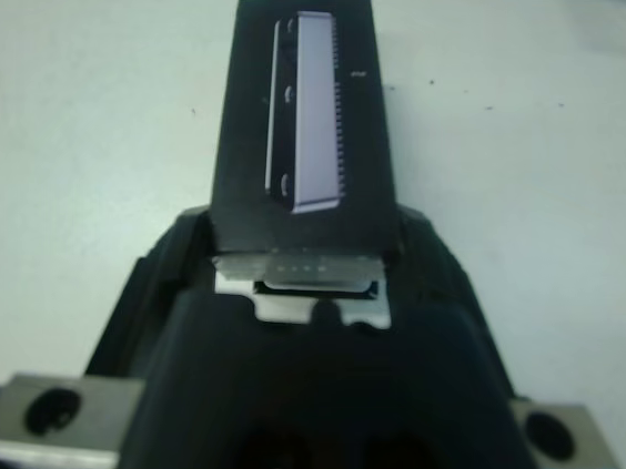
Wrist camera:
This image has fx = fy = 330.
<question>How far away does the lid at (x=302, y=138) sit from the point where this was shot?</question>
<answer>0.105 m</answer>
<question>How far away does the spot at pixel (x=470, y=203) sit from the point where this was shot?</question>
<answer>0.154 m</answer>
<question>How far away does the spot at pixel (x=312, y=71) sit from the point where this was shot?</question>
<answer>0.115 m</answer>
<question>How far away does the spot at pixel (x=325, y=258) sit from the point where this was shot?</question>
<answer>0.092 m</answer>
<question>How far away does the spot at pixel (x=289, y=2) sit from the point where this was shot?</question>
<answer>0.127 m</answer>
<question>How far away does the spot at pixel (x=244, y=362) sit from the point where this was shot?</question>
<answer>0.048 m</answer>
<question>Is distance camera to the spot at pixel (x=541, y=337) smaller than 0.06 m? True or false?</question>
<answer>false</answer>
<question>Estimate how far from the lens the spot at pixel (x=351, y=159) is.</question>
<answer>0.101 m</answer>
